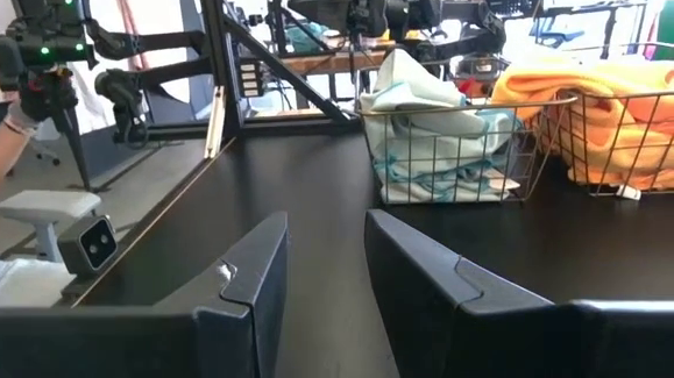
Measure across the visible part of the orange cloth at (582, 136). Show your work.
Physical size ≈ 13.0 cm
Endpoints: (581, 182), (585, 65)
Apparent size = √((585 − 581)² + (182 − 65)²) = 117 px
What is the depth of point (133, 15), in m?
2.665
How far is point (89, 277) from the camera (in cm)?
38.1
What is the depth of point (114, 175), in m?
3.122
